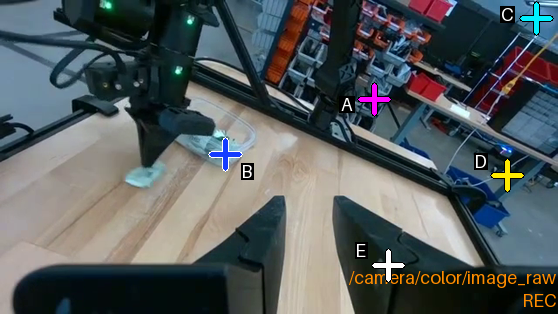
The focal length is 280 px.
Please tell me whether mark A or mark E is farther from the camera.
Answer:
mark A
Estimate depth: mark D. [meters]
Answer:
roughly 2.90 m
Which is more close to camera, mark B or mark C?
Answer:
mark B
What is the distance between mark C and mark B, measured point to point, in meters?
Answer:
roughly 5.45 m
